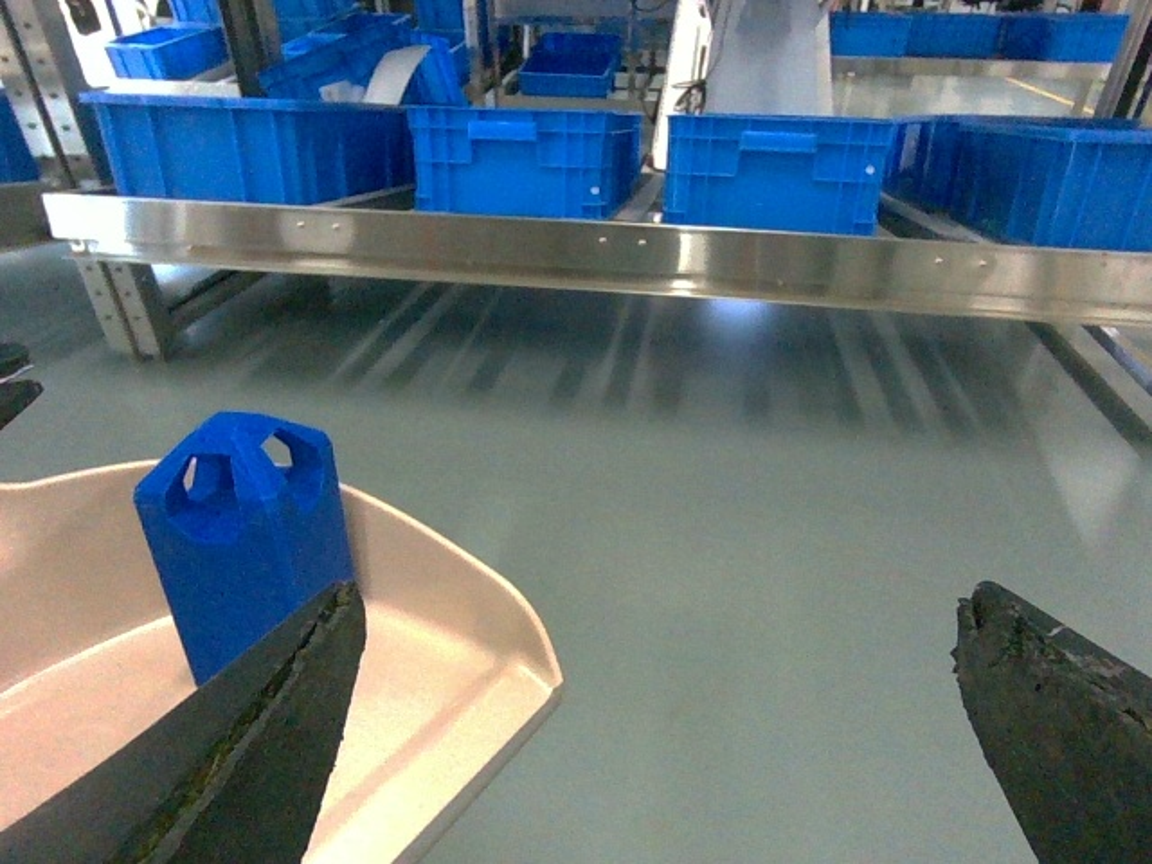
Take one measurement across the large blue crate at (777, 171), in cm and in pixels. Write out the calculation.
Real size ≈ 31.2 cm
Edges: (668, 165), (880, 178)
Apparent size = √((880 - 668)² + (178 - 165)²) = 212 px
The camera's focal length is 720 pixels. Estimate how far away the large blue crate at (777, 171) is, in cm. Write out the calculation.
Distance from the camera = focal length · real size / apparent size = 720 · 31.2 / 212 = 106.0 cm
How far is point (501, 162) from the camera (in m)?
1.12
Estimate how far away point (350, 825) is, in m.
0.19
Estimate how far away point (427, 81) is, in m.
1.73
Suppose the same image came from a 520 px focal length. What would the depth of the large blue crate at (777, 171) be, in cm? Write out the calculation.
Distance from the camera = focal length · real size / apparent size = 520 · 31.2 / 212 = 76.5 cm
